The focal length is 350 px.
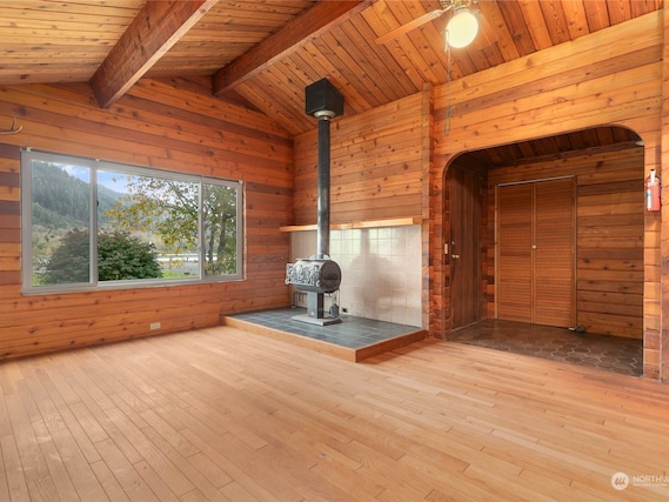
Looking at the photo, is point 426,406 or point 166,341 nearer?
point 426,406

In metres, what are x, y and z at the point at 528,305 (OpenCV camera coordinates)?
(2.87, 0.80, 5.32)

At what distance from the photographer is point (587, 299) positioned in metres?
4.81

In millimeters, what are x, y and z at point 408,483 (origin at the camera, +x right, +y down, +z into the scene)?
(352, 1113, 1696)

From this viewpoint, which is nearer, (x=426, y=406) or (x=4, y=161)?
(x=426, y=406)

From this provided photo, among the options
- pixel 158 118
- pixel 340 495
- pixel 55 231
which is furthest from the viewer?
pixel 158 118

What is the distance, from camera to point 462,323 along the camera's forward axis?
5.01 meters

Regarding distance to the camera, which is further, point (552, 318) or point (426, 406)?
point (552, 318)

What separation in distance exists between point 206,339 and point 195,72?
3.55 metres

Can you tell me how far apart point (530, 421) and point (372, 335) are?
1.92m

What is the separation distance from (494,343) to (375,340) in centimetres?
145

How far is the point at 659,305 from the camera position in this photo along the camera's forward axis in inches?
120

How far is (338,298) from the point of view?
5.30m

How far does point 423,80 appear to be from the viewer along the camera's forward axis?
4.29 metres

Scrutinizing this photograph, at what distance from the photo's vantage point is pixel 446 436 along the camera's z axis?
212 cm

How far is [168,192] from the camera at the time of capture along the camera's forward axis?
4675 millimetres

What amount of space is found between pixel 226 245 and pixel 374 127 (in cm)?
275

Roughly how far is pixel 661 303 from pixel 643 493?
1965 mm

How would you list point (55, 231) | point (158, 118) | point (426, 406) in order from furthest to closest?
point (158, 118)
point (55, 231)
point (426, 406)

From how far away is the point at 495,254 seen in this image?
18.5 ft

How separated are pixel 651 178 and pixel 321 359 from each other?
3.29 meters

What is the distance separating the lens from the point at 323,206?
465 cm

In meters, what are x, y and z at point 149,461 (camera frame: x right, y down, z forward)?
(-0.98, 1.11, 1.83)
